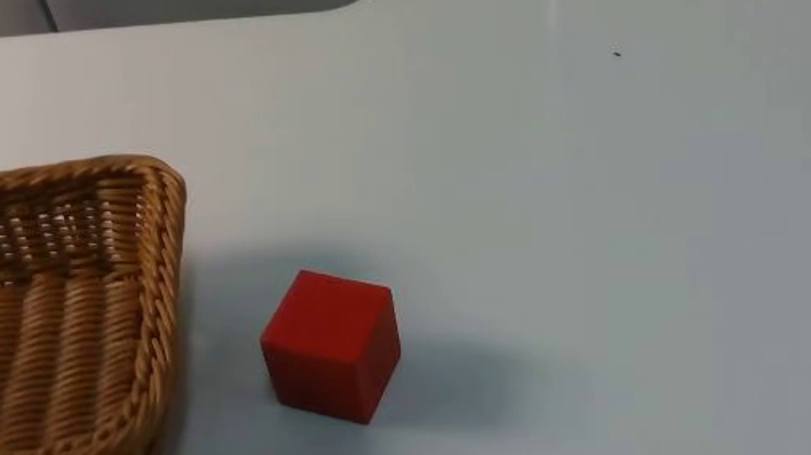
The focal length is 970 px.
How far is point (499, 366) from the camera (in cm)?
50.5
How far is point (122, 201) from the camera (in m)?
0.54
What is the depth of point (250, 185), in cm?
61.6
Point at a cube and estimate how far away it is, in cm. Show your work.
Pixel: (330, 345)
Opposite edges: (314, 413), (347, 279)
Apparent size = √((347 - 314)² + (413 - 279)²) = 138 px
Physical size ≈ 6.9 cm
Depth = focal length × physical size / apparent size = 970 × 6.9 / 138 = 48.5 cm
